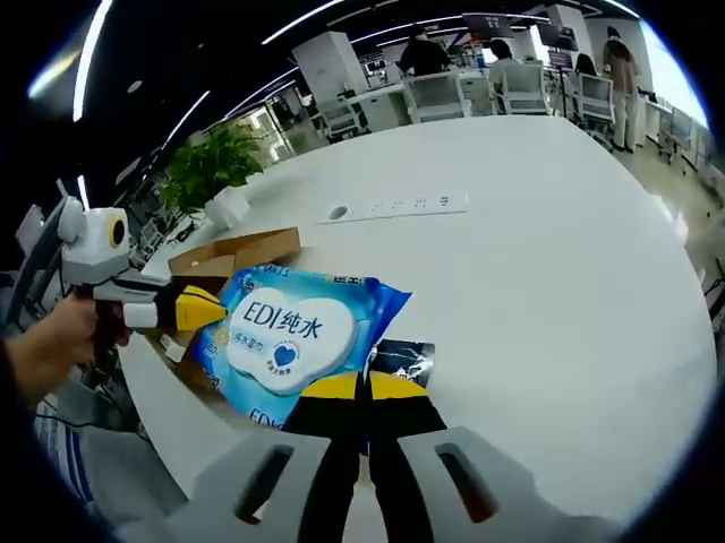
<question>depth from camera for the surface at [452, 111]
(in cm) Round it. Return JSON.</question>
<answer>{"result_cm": 154}</answer>
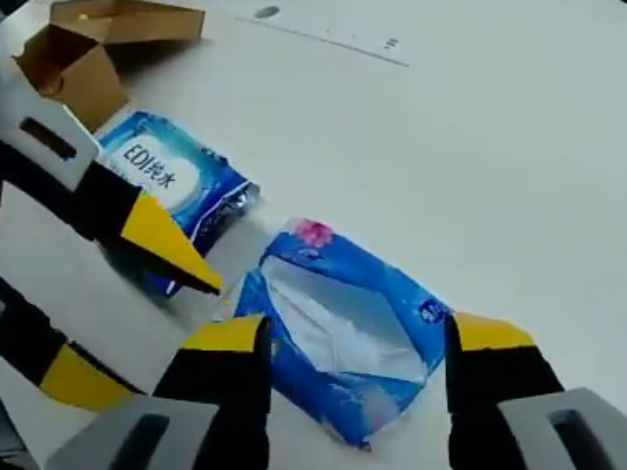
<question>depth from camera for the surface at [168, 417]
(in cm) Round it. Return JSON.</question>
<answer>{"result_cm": 6}</answer>
